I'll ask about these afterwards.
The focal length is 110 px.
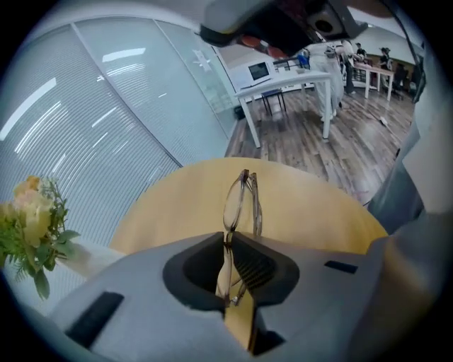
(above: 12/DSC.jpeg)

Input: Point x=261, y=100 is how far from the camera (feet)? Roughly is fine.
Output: About 9 feet.
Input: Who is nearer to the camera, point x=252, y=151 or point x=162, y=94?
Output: Point x=162, y=94.
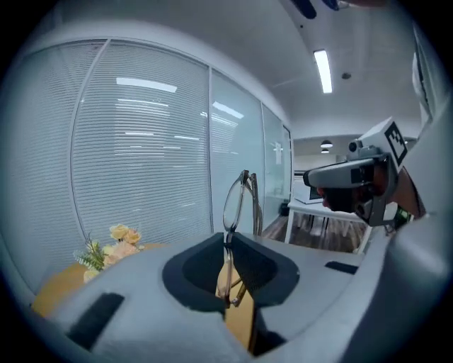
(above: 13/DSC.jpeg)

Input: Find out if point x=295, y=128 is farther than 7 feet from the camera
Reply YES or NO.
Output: YES.
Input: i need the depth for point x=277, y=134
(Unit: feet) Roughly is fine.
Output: About 7 feet.
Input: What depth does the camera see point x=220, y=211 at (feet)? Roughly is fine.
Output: About 4 feet.
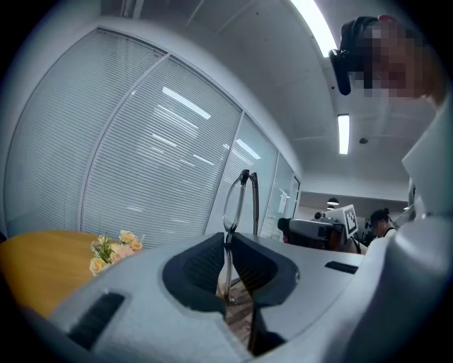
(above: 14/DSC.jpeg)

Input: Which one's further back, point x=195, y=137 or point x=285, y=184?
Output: Point x=285, y=184.
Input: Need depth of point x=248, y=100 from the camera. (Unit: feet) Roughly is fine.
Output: About 4 feet.
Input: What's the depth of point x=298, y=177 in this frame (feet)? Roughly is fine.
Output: About 10 feet.
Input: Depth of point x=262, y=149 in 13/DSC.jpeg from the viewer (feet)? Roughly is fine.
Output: About 5 feet.
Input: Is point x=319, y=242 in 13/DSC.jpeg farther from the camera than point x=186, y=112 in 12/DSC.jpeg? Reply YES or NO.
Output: YES.
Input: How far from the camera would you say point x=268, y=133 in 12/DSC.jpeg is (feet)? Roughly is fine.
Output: About 5 feet.
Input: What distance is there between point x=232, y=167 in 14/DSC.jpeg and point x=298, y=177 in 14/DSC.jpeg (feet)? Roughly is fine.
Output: About 9 feet.
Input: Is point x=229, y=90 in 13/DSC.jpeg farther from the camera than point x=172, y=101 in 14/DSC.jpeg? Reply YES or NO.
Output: YES.
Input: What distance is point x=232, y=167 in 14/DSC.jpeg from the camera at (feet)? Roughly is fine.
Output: About 4 feet.
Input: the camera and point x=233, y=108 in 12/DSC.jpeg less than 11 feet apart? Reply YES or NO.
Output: YES.
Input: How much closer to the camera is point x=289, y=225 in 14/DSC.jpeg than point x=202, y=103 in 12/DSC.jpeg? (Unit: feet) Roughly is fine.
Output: 4 feet.
